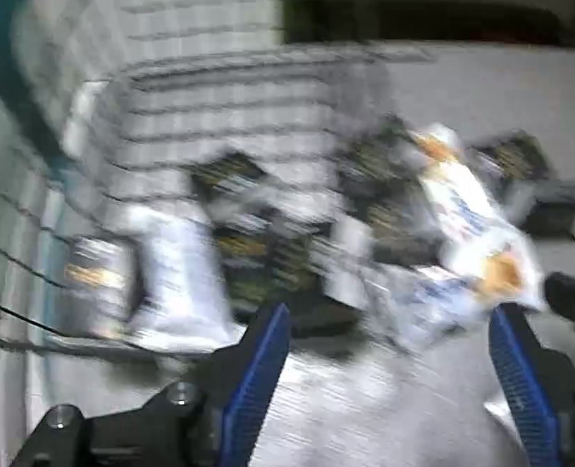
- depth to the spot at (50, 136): 36.8 cm
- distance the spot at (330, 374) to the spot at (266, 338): 17.4 cm
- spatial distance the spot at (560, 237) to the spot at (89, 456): 34.1 cm
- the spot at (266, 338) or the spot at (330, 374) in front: The spot at (266, 338)
